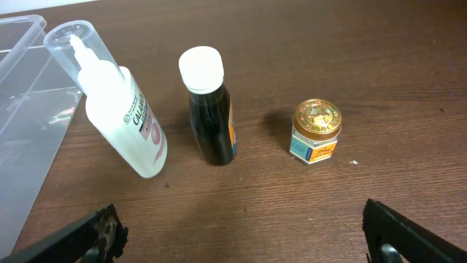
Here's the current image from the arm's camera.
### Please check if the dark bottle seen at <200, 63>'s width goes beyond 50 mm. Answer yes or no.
No.

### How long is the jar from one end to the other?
59 mm.

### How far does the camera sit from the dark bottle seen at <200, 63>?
162 mm.

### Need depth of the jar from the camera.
195 mm.

